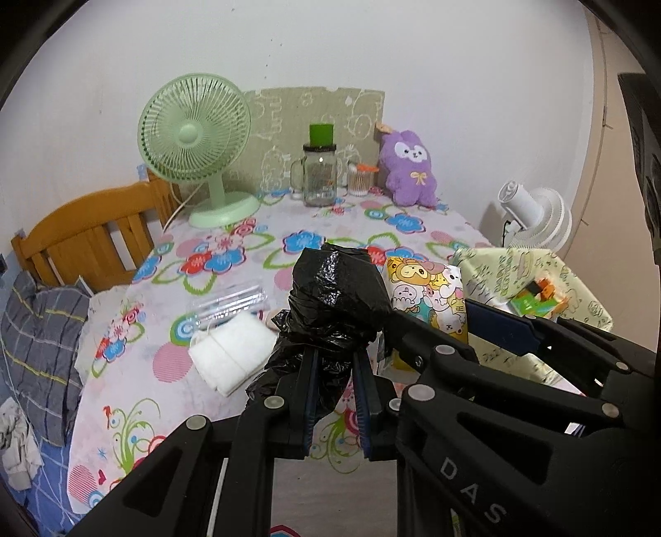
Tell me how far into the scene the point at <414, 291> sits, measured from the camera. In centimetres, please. 13.7 cm
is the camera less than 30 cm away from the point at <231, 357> yes
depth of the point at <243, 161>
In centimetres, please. 57.2 cm
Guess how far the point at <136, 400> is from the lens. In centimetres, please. 19.8 cm
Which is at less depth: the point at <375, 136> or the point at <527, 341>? the point at <527, 341>
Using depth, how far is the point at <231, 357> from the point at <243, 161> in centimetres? 54.1 cm
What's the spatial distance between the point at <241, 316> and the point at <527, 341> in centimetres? 26.5 cm
